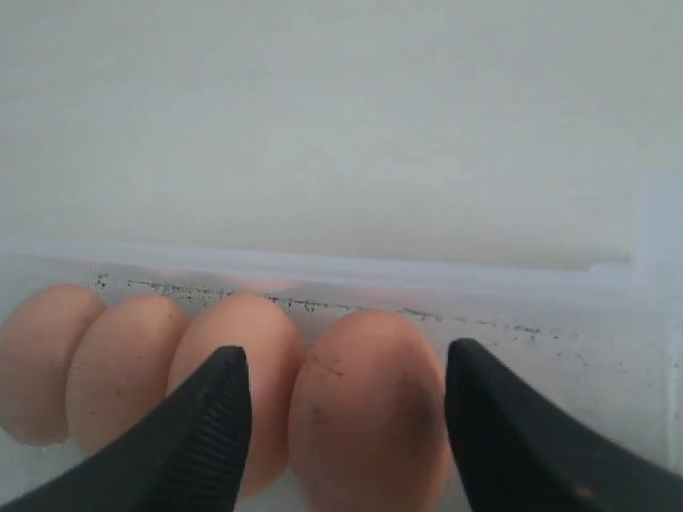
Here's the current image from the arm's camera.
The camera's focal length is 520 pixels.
Say which is more distant from the camera: point (149, 307) or point (81, 80). Answer: point (81, 80)
how far away is point (574, 427) from the camera in this shot Answer: approx. 81 millimetres
How far from the camera would you say point (171, 172) is? Answer: approx. 243 millimetres
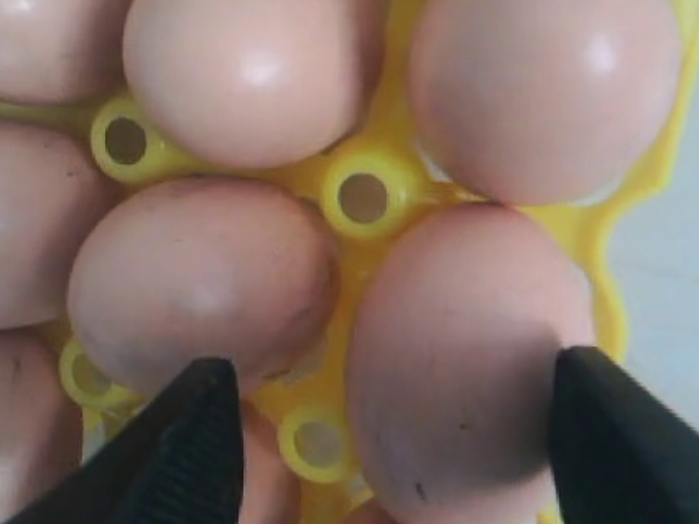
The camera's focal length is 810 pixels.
Say which is more distant from the camera: point (56, 271) or point (444, 30). Answer: point (56, 271)
how far away is point (689, 385) from the camera in this shot Answer: approx. 187 millimetres
How far from the camera would you say point (596, 104) is? Answer: approx. 111 millimetres
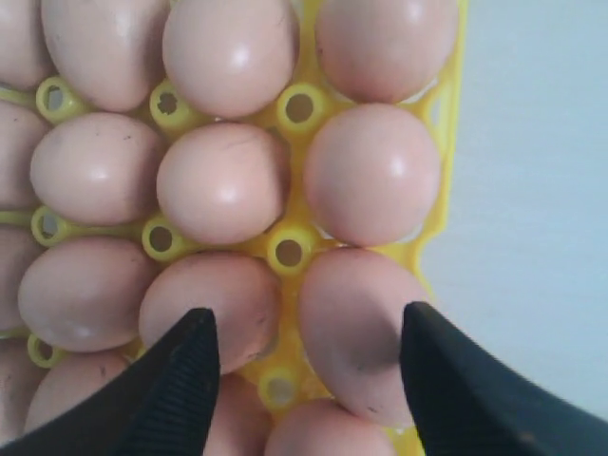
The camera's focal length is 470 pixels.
Say which is more distant from the camera: point (97, 41) or point (572, 26). Answer: point (572, 26)
how far away is point (493, 309) from the camera in this shot Answer: approx. 197 millimetres
How far from the camera would you say point (240, 130) is? Answer: approx. 157 millimetres
